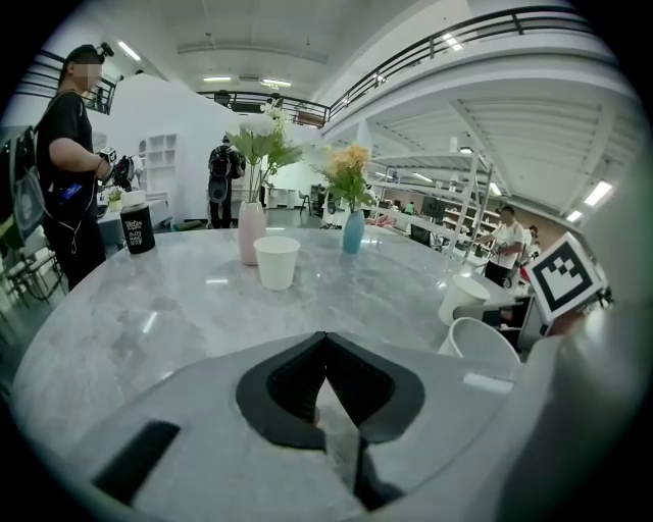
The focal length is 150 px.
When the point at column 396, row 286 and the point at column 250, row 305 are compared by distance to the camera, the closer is the point at column 250, row 305.
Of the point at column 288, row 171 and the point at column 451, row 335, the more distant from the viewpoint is the point at column 288, row 171.
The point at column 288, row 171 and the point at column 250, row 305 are 511.5 centimeters apart.
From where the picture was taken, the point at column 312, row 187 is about 482.3 centimeters away.
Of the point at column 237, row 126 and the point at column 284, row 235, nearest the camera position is the point at column 237, row 126.
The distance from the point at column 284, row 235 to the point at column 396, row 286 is 38.5 centimeters.
